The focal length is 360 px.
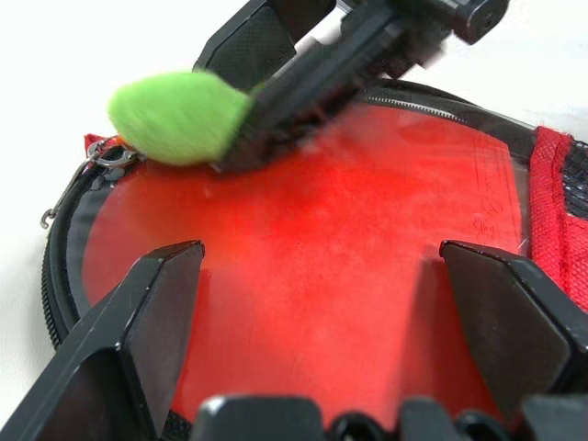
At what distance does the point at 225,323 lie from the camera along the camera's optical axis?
96 millimetres

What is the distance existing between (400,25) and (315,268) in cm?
7.9

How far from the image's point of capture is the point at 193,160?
12.9 cm

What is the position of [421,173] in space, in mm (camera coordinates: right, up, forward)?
(45, 18, 128)

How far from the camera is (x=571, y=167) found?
128mm

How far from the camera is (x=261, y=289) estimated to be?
0.335 ft

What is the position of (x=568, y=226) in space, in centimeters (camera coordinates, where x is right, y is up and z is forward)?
(8.2, -0.1, 10.7)

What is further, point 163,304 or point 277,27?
point 277,27

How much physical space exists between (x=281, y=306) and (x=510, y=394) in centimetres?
5.5

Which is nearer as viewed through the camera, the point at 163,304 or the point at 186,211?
the point at 163,304

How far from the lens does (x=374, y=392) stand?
0.09 m

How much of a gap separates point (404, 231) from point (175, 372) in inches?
3.00

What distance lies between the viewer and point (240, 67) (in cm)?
14.3

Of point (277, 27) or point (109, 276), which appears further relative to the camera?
point (277, 27)

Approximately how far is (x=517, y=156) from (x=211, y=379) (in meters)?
0.13

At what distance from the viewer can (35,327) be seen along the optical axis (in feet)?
0.36

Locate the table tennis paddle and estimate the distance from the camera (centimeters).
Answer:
(322, 277), 10.5 centimeters

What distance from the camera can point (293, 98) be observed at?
11.5 cm
